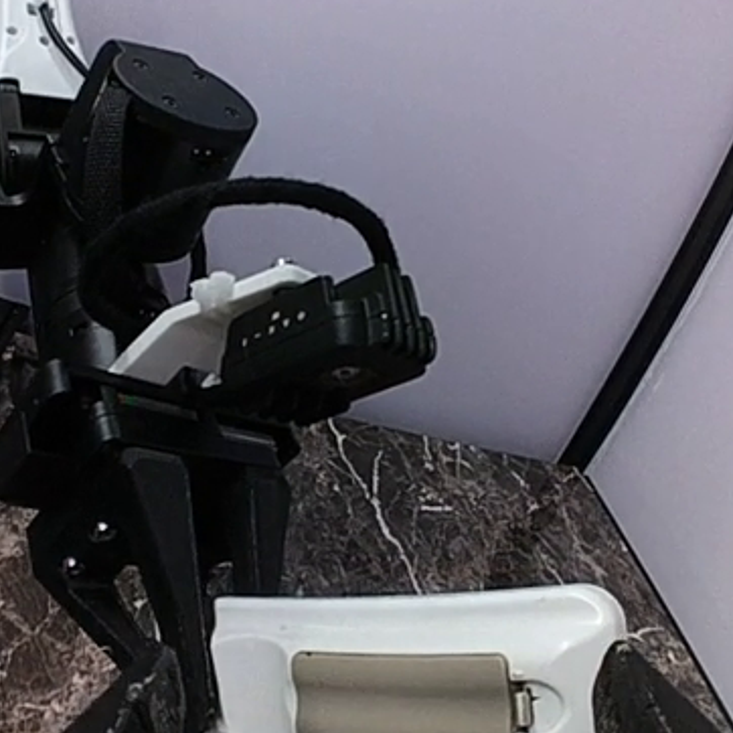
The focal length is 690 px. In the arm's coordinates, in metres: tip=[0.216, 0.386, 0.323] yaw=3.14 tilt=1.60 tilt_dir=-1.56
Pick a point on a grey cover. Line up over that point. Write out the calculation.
Grey cover: at (401, 703)
Where the gripper would land: below the picture
Offset right in the picture ≈ 0.022 m
Offset up in the picture ≈ 0.030 m
Picture right, in the arm's axes = (cos(yaw), sin(yaw)) = (cos(3.14), sin(3.14)) = (-1.000, 0.002)
Picture up, in the arm's axes = (-sin(yaw), cos(yaw)) = (-0.002, -1.000)
Move = offset right · picture right + offset up · picture up = 0.022 · (-1.000, 0.002) + 0.030 · (-0.002, -1.000) = (-0.022, -0.030) m
Goal = tip + move = (0.216, 0.386) + (-0.022, -0.030) = (0.194, 0.356) m
Distance to move = √((-0.022)² + (-0.030)²) = 0.037 m
Already lined up (within 0.02 m)? 0.037 ≥ 0.02, so no
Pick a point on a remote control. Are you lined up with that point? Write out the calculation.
Remote control: at (557, 650)
Where the gripper would land: below the picture
Offset right in the picture ≈ 0.041 m
Offset up in the picture ≈ 0.026 m
Picture right, in the arm's axes = (cos(yaw), sin(yaw)) = (cos(3.14), sin(3.14)) = (-1.000, 0.002)
Picture up, in the arm's axes = (-sin(yaw), cos(yaw)) = (-0.002, -1.000)
Move = offset right · picture right + offset up · picture up = 0.041 · (-1.000, 0.002) + 0.026 · (-0.002, -1.000) = (-0.041, -0.026) m
Goal = tip + move = (0.216, 0.386) + (-0.041, -0.026) = (0.175, 0.360) m
Distance to move = √((-0.041)² + (-0.026)²) = 0.049 m
Lined up (within 0.02 m)? 0.049 ≥ 0.02, so no
